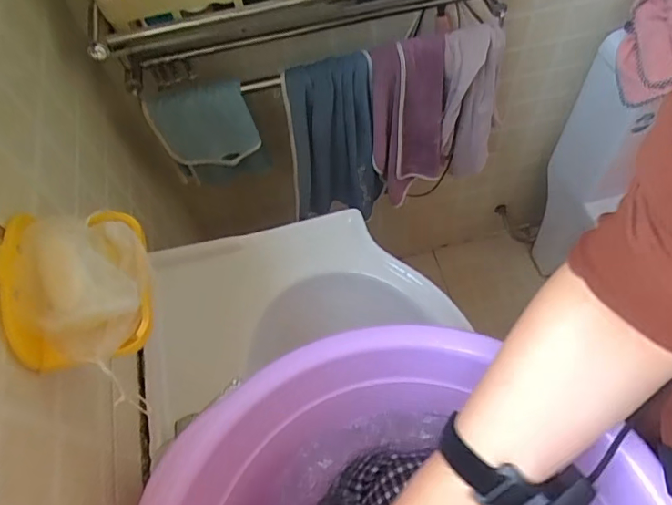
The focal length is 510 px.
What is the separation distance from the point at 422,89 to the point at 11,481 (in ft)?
2.27

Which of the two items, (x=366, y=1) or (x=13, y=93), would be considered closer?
(x=13, y=93)

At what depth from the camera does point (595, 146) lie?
1.12 m

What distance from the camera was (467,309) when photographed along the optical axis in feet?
4.47

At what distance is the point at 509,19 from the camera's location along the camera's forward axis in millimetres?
859

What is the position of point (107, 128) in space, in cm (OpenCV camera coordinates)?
(-34.1, -18.7, 77.3)

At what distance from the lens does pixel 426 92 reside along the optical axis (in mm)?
790

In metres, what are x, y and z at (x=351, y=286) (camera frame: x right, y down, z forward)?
(0.022, 0.047, 0.700)

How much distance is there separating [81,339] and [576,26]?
0.95 meters

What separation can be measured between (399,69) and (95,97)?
451 millimetres

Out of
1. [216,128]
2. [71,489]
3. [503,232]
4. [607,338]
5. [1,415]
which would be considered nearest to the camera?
[607,338]

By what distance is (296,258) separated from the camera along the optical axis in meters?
0.70

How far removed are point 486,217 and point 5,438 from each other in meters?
1.26

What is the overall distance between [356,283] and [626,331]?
0.43 meters

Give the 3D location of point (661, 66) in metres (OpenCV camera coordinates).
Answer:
(0.556, -0.318, 0.842)

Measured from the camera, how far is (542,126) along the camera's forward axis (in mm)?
1150

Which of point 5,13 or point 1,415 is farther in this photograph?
point 5,13

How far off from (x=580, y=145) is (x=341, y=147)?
1.981 ft

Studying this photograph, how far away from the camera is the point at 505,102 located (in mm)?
1045

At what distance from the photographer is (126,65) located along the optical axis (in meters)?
0.73

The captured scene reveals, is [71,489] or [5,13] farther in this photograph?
[5,13]

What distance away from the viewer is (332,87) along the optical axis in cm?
76.4

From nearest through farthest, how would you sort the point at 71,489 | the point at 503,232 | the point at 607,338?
1. the point at 607,338
2. the point at 71,489
3. the point at 503,232
